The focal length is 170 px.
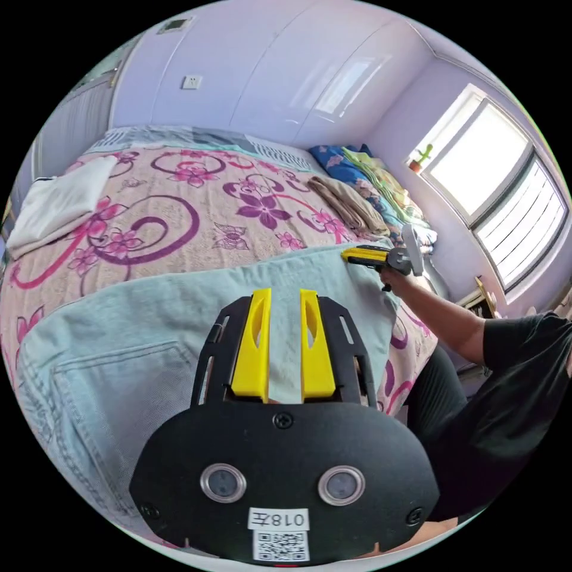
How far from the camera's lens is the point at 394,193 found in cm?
117.3

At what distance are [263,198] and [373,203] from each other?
3.112 ft

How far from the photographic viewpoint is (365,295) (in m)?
0.516

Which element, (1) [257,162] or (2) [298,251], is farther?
(1) [257,162]

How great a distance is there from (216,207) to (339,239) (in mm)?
501

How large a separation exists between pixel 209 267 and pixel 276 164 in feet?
3.354

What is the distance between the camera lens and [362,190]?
3.724 feet

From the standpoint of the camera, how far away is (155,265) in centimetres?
28.3

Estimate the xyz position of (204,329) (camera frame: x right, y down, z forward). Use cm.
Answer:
(-12.9, 6.0, 23.5)

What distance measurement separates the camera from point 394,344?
479 mm

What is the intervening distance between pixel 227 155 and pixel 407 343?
1240 millimetres

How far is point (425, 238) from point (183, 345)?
169.0 centimetres

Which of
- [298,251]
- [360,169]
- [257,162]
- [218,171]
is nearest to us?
[298,251]

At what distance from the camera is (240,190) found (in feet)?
1.814

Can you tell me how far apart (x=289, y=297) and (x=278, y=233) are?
0.249m

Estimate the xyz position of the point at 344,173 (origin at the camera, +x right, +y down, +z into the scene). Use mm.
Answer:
(502, -1052, 1245)

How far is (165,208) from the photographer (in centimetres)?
36.2

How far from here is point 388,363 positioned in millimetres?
416

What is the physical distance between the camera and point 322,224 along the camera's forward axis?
2.289 feet

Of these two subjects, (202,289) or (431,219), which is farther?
(431,219)

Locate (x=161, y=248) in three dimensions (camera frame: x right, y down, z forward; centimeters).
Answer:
(-28.6, -9.4, 30.6)

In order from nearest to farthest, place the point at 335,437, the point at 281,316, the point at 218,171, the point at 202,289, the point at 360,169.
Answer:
1. the point at 335,437
2. the point at 202,289
3. the point at 281,316
4. the point at 218,171
5. the point at 360,169

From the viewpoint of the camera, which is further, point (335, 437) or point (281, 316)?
point (281, 316)
